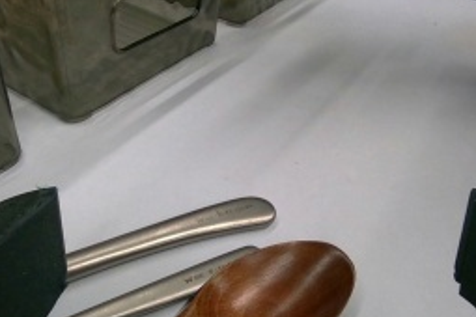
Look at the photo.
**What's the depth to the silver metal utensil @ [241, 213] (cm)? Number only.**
19.4

